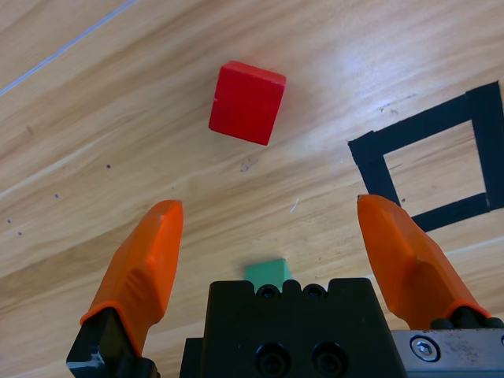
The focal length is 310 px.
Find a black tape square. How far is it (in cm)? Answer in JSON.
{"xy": [480, 106], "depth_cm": 21.1}
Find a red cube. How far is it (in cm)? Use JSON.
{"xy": [249, 92], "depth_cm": 18.6}
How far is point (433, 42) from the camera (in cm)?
19.7
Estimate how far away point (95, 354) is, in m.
0.071
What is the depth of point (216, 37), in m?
0.211
